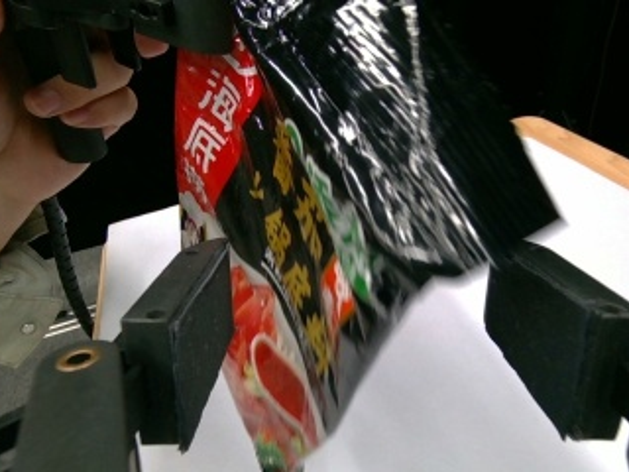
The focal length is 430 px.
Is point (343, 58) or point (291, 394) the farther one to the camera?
point (291, 394)

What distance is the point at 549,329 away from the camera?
0.252 ft

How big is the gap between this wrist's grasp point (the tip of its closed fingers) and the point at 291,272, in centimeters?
2.9

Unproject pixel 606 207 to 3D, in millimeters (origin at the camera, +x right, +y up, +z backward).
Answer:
(275, 27, -393)

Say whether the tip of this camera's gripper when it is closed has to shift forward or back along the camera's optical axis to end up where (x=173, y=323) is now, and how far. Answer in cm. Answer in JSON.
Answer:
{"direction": "back", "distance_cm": 4.4}

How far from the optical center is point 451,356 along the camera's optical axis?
0.957 ft

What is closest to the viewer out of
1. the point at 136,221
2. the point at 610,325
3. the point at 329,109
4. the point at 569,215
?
the point at 610,325

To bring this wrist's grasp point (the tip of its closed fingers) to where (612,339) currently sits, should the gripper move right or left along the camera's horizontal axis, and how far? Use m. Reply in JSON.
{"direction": "right", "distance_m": 0.036}

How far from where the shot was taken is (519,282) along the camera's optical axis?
8.4 centimetres

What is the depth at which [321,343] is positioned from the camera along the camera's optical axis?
12.6 cm

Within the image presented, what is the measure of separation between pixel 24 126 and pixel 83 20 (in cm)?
10.0

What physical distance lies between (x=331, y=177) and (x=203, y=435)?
8.92 inches

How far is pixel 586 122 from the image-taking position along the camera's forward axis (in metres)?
1.33

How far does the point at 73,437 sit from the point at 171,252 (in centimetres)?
38.3

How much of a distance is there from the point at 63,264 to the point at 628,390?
352 millimetres

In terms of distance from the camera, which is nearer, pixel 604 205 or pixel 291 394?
pixel 291 394

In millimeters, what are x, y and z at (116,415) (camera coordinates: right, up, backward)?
(-25, -23, -54)

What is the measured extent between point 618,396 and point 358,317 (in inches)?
2.24

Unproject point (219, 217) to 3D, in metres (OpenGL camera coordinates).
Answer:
(-0.037, 0.007, -0.169)

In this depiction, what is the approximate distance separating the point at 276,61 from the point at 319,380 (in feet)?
0.31

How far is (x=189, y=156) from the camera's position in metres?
0.18

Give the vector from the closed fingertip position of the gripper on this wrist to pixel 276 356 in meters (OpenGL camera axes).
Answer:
(-0.025, -0.036, -0.039)

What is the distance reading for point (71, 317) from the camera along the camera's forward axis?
1333 mm

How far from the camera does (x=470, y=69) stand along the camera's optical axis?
0.10 metres

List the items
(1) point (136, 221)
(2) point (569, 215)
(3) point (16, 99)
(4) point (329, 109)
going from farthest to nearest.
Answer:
(1) point (136, 221) > (2) point (569, 215) > (3) point (16, 99) > (4) point (329, 109)

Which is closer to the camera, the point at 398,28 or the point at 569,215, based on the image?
the point at 398,28

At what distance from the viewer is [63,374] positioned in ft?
0.20
